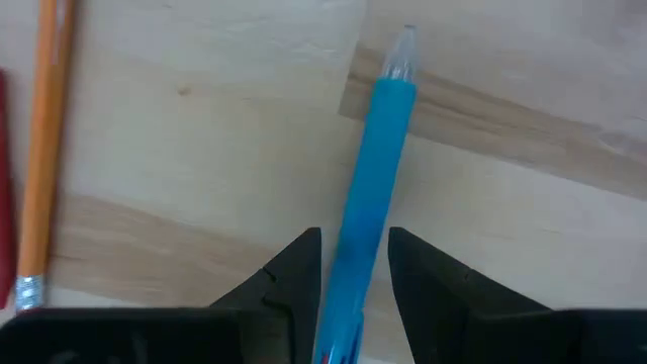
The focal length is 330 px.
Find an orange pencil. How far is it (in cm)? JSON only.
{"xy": [45, 132], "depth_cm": 10.6}
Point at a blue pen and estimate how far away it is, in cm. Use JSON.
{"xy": [371, 182], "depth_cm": 10.4}
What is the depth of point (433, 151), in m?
0.11
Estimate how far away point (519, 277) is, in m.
0.12
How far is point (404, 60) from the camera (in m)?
0.10
